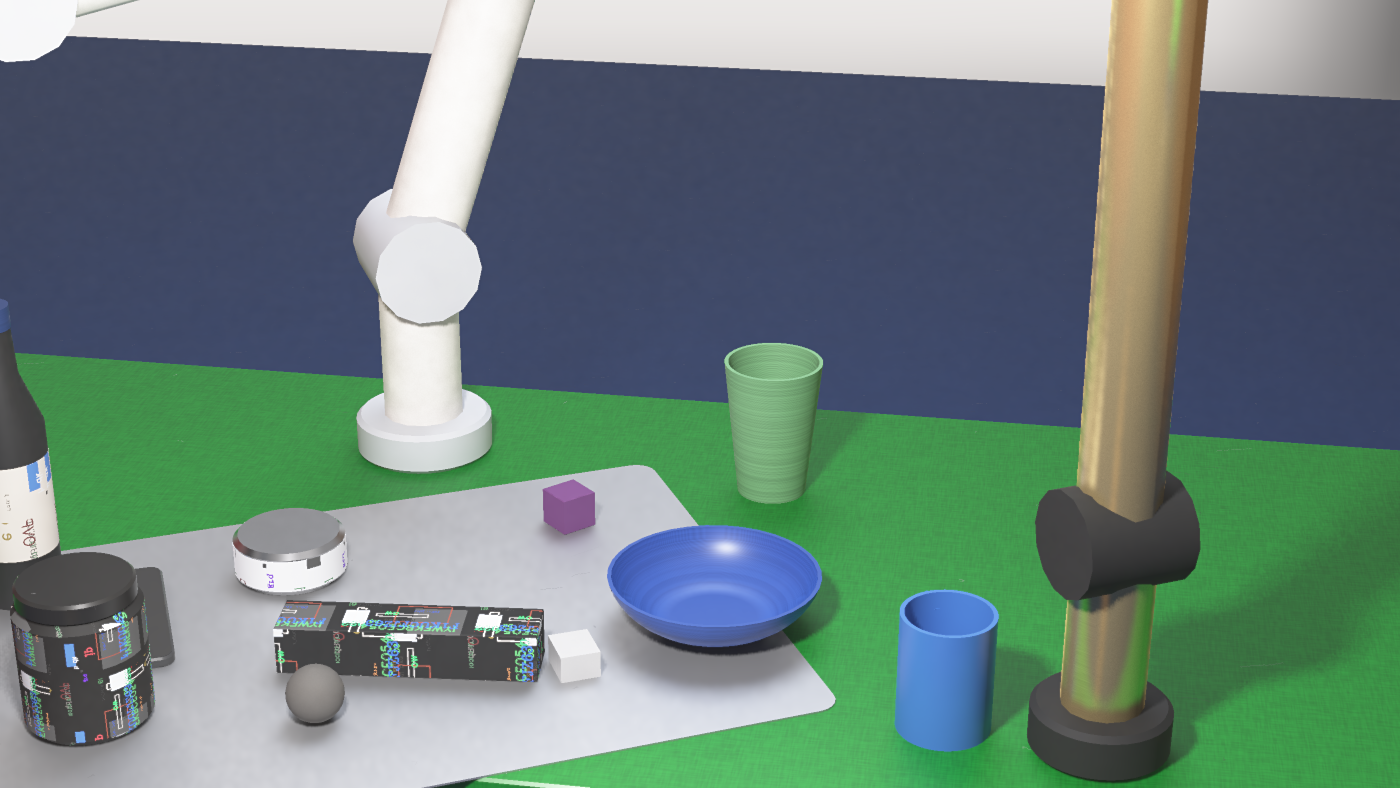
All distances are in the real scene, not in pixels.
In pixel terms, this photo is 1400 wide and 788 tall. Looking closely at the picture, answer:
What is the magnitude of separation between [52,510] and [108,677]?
227 millimetres

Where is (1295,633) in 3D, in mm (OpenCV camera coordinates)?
(437, 176, 1636)

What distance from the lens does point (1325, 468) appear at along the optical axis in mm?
1895

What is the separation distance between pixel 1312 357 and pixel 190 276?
7.369 feet

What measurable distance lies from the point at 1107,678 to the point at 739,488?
47.3 cm

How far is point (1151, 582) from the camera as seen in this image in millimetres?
1423

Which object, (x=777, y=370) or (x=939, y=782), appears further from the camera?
(x=777, y=370)

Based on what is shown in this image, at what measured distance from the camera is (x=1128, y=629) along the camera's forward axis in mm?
1430

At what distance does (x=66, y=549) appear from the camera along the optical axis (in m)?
1.748

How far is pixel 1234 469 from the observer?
74.49 inches

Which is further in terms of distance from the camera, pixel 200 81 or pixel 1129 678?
pixel 200 81

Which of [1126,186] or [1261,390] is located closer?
[1126,186]

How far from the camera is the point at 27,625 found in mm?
1456

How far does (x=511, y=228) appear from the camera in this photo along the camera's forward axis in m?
4.875

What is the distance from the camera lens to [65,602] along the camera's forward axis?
1.449 metres

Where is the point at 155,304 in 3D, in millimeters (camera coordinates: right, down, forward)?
(-1085, -178, 4447)

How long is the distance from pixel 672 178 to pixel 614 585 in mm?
3630
